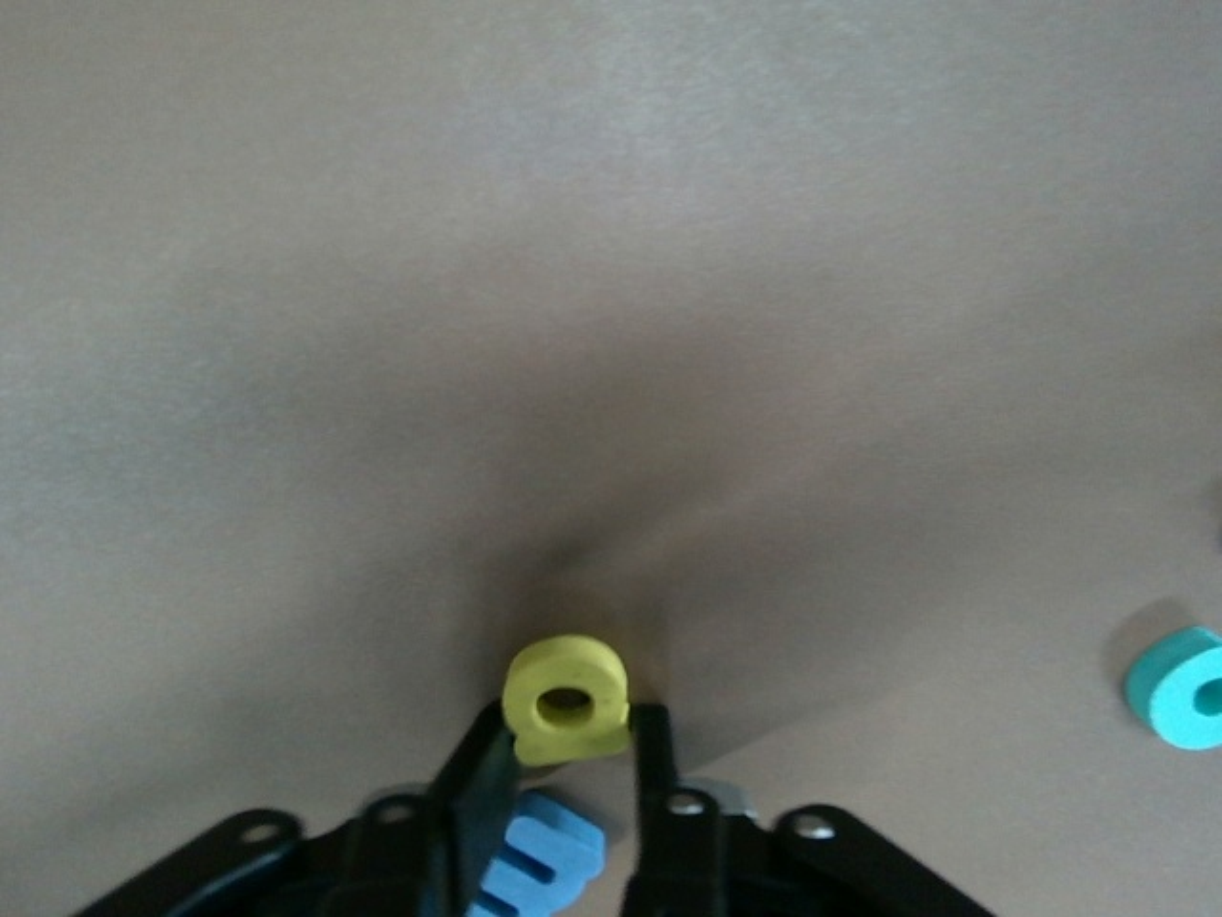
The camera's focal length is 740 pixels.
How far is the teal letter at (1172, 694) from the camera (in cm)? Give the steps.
Physical size: about 2.4 cm
Edges: (1172, 633), (1172, 746)
Size in pixels = 746 - 633 = 113 px
Distance = focal length * physical size / size in pixels = 740 * 2.4 / 113 = 15.7 cm
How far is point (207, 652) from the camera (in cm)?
14.6
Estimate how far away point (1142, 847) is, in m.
0.172
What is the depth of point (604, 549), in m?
0.143
